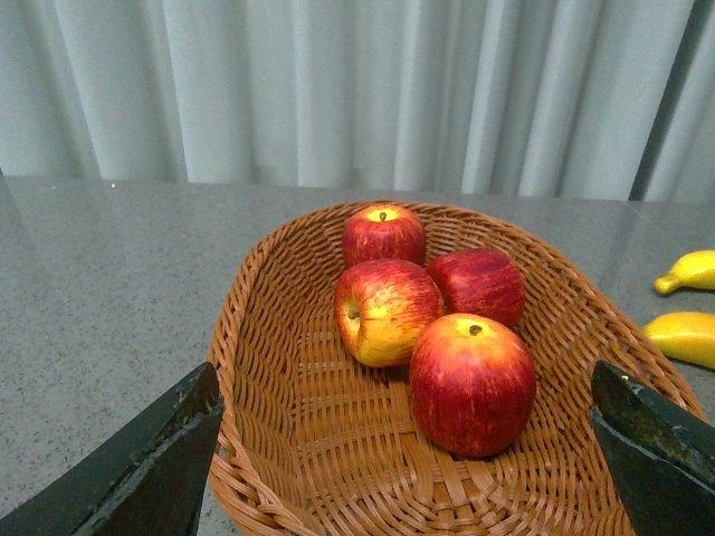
axial distance tip to the apple basket near (324, 452) = 0.084 m
the apple basket near (324, 452) offset above or below gripper aim (wrist camera) = down 0.136 m
left/right shift for the apple basket near (324, 452) = left 0.027 m
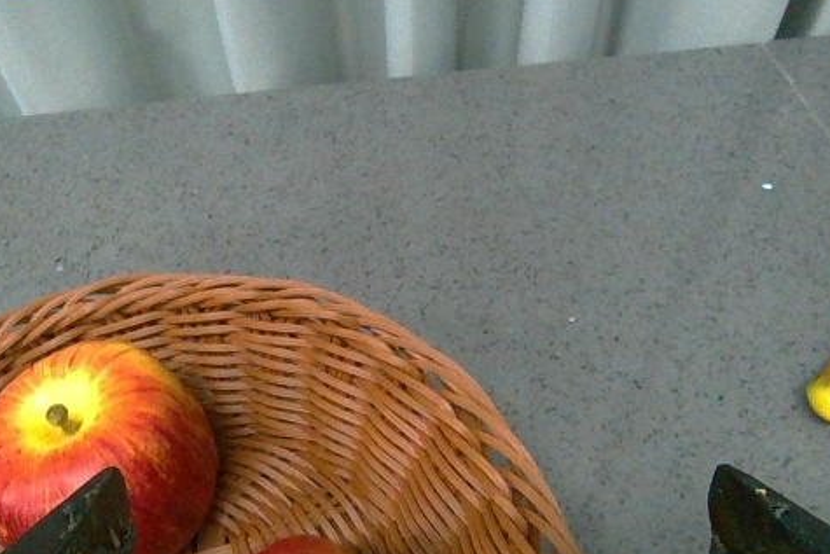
axial distance tip to the apple basket near (360, 441) = 0.111 m
